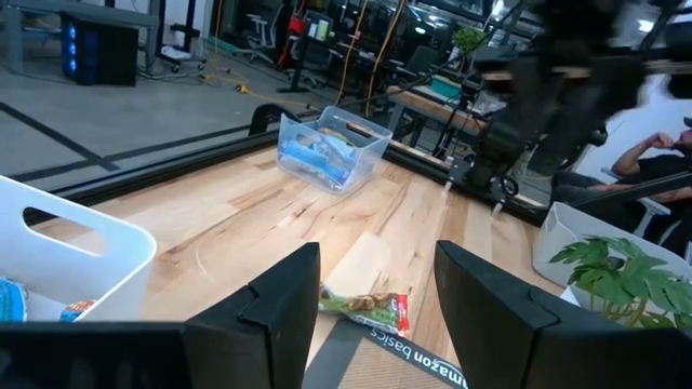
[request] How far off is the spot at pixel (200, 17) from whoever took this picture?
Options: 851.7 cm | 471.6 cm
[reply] 471.6 cm
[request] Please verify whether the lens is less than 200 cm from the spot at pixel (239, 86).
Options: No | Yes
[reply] No
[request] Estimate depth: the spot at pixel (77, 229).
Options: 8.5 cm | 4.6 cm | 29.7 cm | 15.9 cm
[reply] 29.7 cm
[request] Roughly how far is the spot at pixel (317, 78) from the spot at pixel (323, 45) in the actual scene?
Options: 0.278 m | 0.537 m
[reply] 0.537 m
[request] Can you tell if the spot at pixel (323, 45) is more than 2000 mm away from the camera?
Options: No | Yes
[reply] Yes
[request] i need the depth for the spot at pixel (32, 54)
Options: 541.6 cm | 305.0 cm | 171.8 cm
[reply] 305.0 cm
